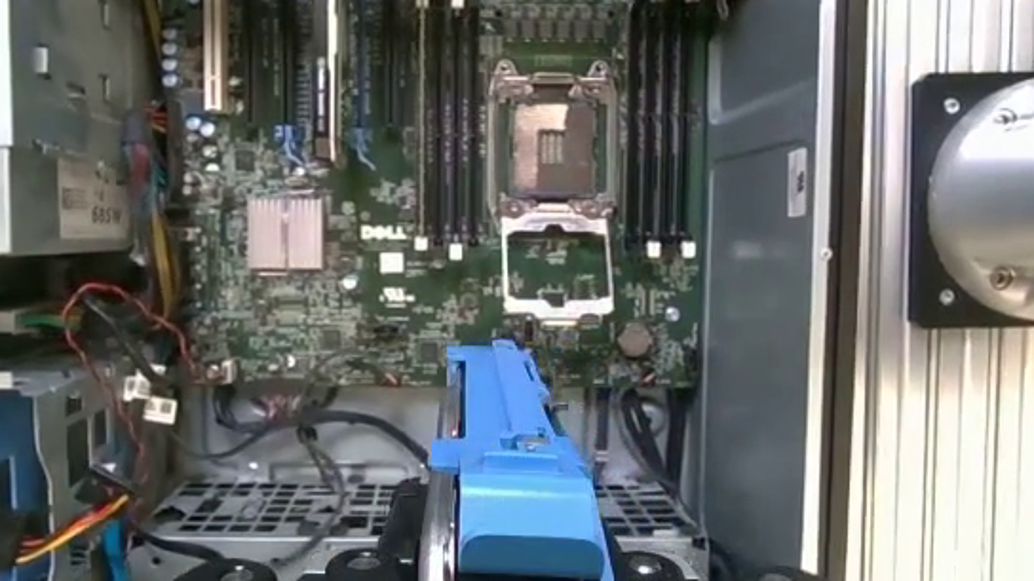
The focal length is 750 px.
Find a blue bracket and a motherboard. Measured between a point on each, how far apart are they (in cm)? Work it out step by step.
Blue bracket: at (527, 494), depth ≈ 10.1 cm
Motherboard: at (438, 97), depth ≈ 43.8 cm
Difference in the image plane ≈ 13.7 cm
Depth difference = 43.8 - 10.1 = 33.7 cm
Distance = √(difference in the image plane² + depth difference²) = √(13.7² + 33.7²) = 36.4 cm
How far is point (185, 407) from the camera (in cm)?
46.3
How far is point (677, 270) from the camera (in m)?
0.45
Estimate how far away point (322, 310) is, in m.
0.45
